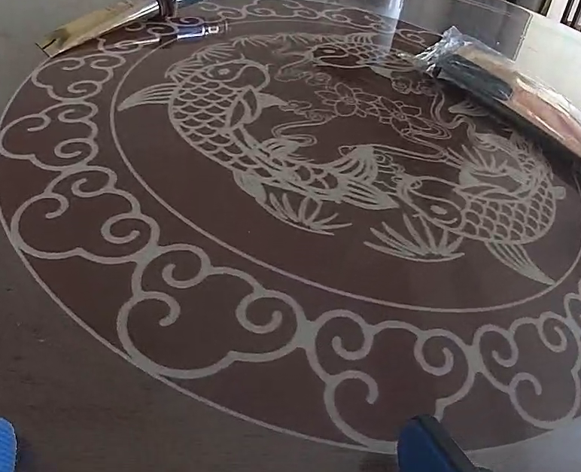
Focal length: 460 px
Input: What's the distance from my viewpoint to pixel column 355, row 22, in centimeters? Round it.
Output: Roughly 33 cm.
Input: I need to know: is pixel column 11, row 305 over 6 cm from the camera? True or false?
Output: True
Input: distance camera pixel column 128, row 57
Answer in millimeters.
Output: That's 242 mm.
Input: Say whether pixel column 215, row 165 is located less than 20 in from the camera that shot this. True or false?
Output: True
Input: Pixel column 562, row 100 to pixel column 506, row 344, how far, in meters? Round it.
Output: It comes to 0.23 m.
